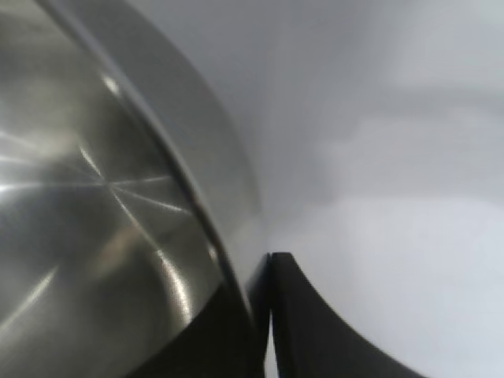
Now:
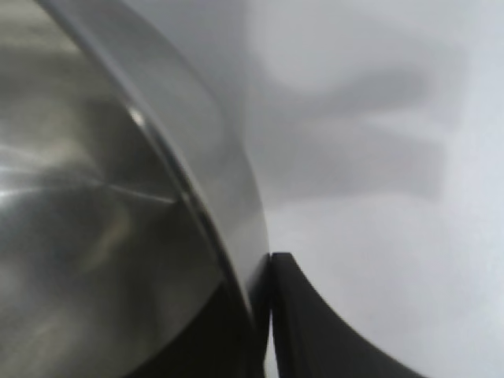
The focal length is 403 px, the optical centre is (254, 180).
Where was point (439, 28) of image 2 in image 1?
out of view
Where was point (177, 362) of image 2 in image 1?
on the gripper
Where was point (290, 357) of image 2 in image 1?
on the gripper
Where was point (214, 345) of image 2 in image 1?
on the gripper
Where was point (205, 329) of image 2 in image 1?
on the gripper
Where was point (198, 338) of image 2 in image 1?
on the gripper
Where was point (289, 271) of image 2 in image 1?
on the gripper
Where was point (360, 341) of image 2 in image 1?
on the gripper
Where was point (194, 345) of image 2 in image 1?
on the gripper
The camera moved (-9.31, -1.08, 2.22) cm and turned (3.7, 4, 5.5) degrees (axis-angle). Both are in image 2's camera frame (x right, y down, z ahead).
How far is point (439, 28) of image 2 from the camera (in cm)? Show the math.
Match in image 1: out of view, so can't triangulate
Depth ≈ 15.3 cm
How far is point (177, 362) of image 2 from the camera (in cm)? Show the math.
Match in image 1: it moves with the camera, so can't triangulate
Depth ≈ 6.7 cm
